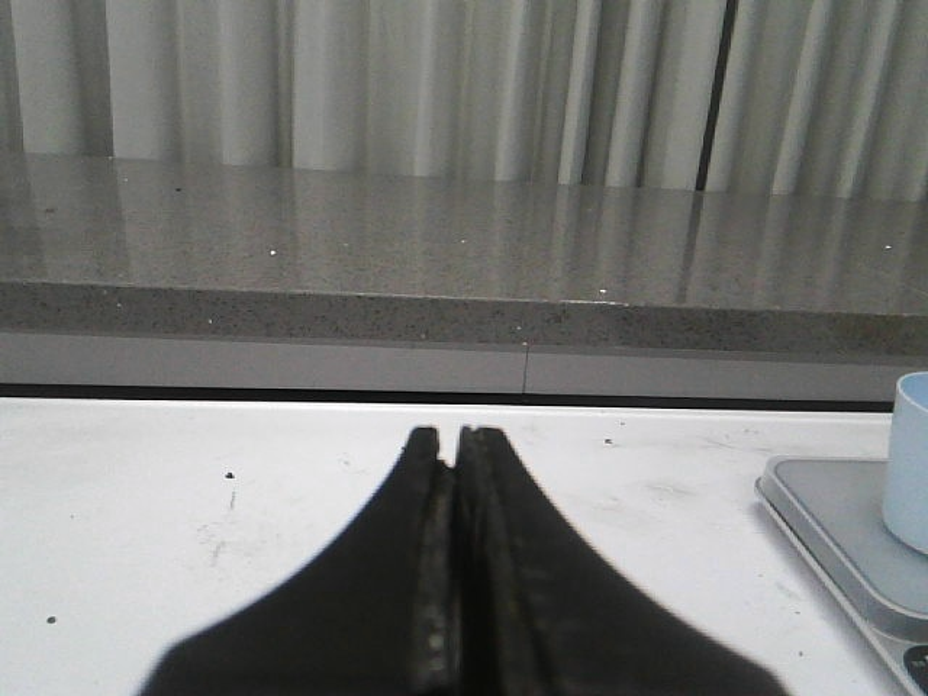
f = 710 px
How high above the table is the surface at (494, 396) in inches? 0.0 inches.
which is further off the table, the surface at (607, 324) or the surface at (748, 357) The surface at (607, 324).
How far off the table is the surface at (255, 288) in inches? 3.7 inches.
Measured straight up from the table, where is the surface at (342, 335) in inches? 2.3 inches.
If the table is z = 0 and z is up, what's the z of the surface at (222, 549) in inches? 0.0 inches.
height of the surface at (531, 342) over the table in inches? 2.3 inches.
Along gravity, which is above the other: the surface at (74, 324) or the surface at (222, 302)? The surface at (222, 302).
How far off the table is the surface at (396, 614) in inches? 8.9 inches.
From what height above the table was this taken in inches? 10.6 inches.
